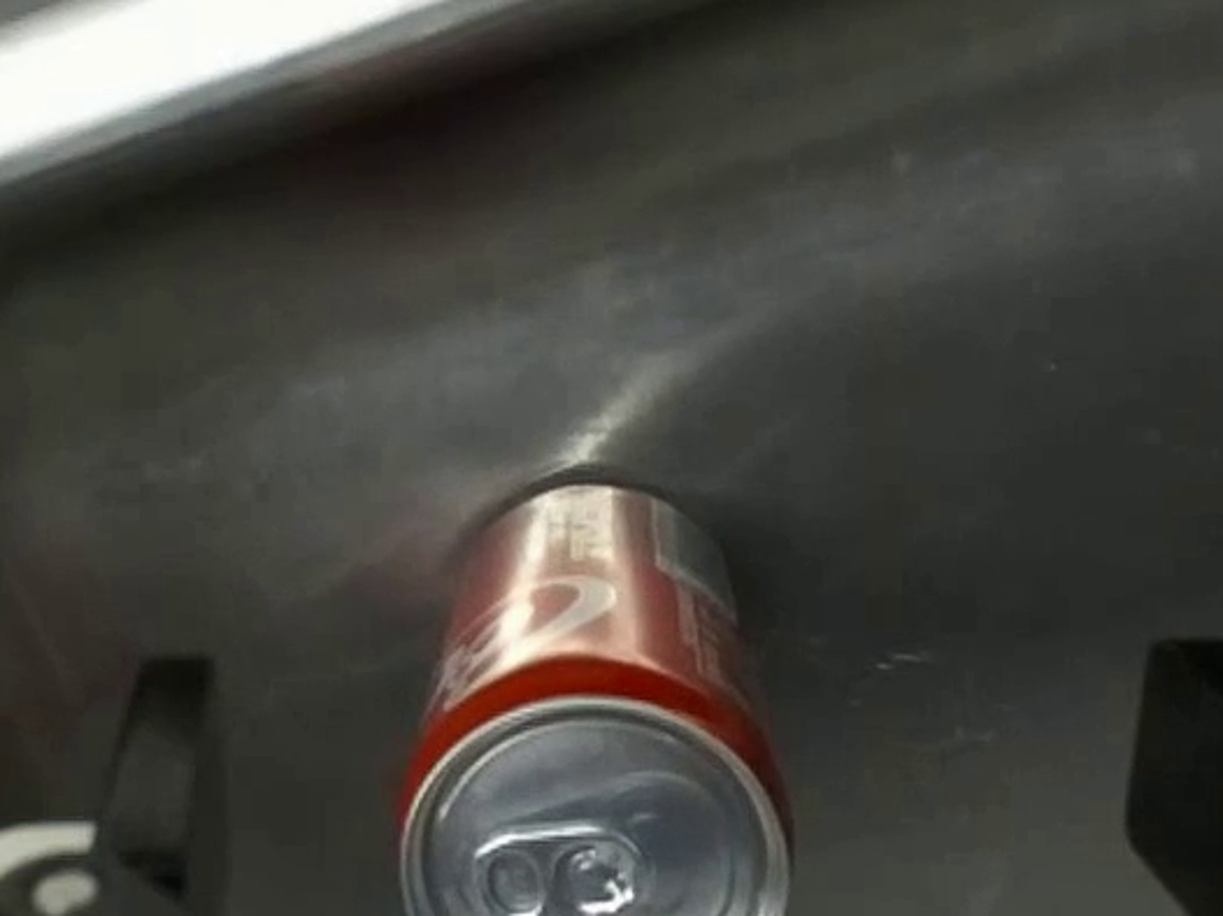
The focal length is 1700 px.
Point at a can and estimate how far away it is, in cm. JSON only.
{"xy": [596, 810], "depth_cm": 23.6}
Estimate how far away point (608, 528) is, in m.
0.298
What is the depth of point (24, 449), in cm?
33.0
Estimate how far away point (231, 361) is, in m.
0.328
